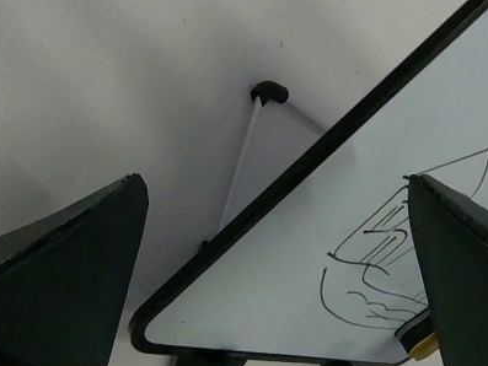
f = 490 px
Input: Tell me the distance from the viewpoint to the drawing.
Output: The camera is 0.266 meters from the drawing.
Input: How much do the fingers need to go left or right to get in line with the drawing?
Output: 0.048 meters right, roughly.
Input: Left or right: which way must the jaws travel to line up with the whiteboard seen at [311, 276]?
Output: Right, I think.
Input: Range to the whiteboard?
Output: Looks like 0.228 meters.
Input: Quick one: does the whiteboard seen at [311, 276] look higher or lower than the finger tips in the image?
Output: The whiteboard seen at [311, 276] is lower in the image.
